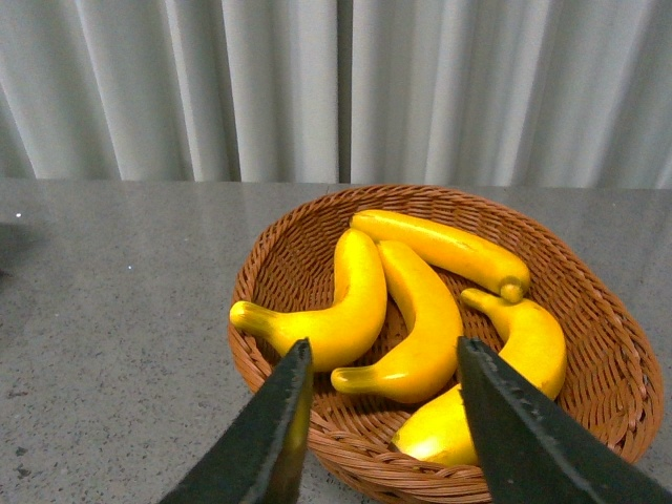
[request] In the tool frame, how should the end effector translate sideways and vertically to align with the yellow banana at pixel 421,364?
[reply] Right by 4.4 cm and down by 11.6 cm.
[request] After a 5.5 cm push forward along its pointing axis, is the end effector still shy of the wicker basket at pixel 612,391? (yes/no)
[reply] Yes.
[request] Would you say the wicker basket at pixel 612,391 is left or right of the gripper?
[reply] Right.
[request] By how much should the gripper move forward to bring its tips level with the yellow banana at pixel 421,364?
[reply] Approximately 11.3 cm.
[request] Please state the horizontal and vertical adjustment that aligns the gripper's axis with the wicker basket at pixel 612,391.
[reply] Right by 14.6 cm and down by 11.0 cm.
